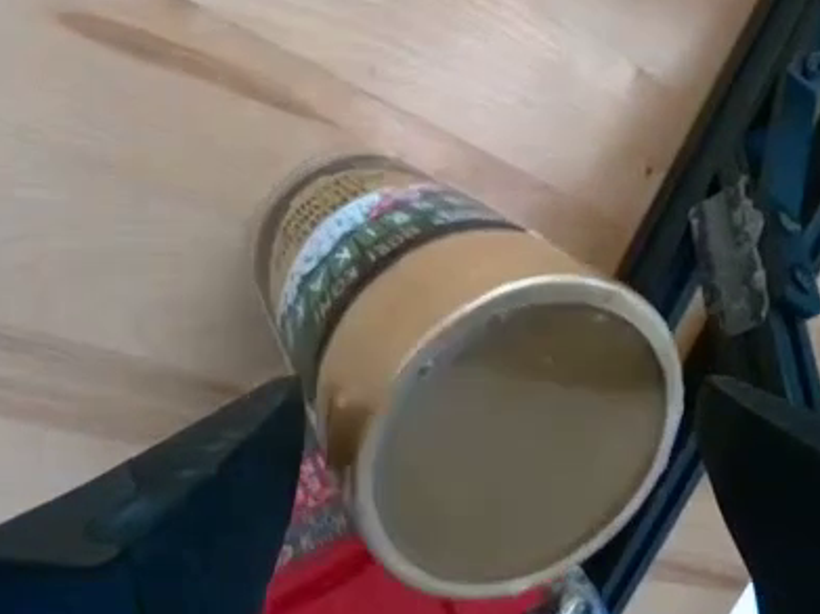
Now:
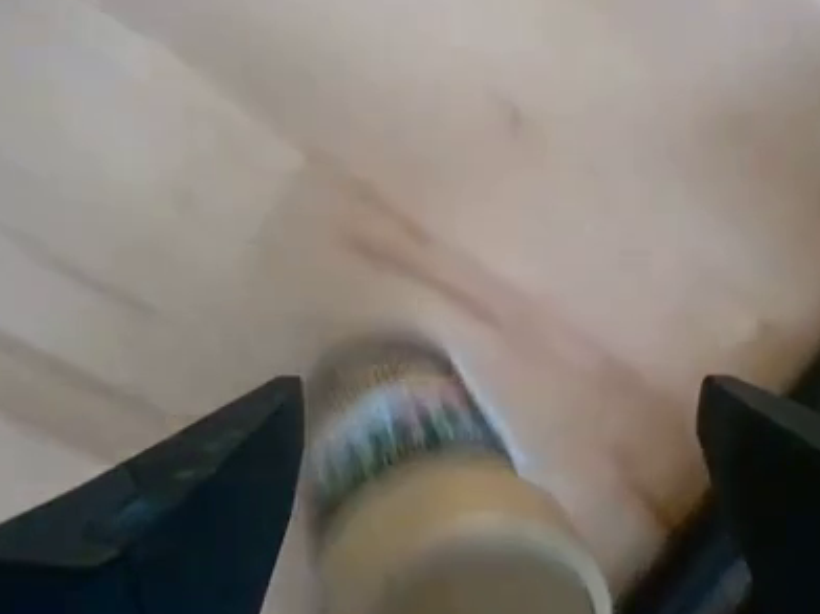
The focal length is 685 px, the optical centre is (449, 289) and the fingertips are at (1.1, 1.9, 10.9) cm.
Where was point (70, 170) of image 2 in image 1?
out of view
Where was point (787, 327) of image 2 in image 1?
[664, 70]
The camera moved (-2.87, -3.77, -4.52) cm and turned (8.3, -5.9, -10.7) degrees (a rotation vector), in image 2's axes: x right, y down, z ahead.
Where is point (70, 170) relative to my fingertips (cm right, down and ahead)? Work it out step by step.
Match in image 1: out of view, so can't triangulate
Depth ≈ 18.9 cm
Right of the camera = (x − centre x) × depth / focal length = (70 − 449) × 18.9 / 685 = -10.5 cm
Down from the camera = (y − centre y) × depth / focal length = (170 − 289) × 18.9 / 685 = -3.3 cm
Offset = (right, down, depth) − fingertips = (-10.5, -3.3, 18.9) − (1.1, 1.9, 10.9) = (-11.6, -5.2, 8.0) cm
Between the fingers? no
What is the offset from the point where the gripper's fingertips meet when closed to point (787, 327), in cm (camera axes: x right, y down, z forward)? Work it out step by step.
Match in image 1: (664, 70)
Lens distortion: small
With the camera's turn undone = (664, 70) rotated by (-8.3, 5.9, 10.7) degrees = (765, 218)
Shift in y = 218 − 327 = -109 px
Pixels from centre = 218 − 289 = -71 px
Depth = (focal length × move down − pixels from centre × move ahead) / shift = (685 × (-3.77) − (-71) × (-4.52)) / (-109) = (-2582.45 − 320.92) / (-109) = -2903.37 / (-109) = 26.6 cm
Right of the camera = (x − centre x) × depth / focal length = (787 − 449) × 26.6 / 685 = 13.1 cm
Down from the camera = (y − centre y) × depth / focal length = (327 − 289) × 26.6 / 685 = 1.5 cm
Offset = (right, down, depth) − fingertips = (13.1, 1.5, 26.6) − (1.1, 1.9, 10.9) = (12.0, -0.4, 15.7) cm
Between the fingers? no
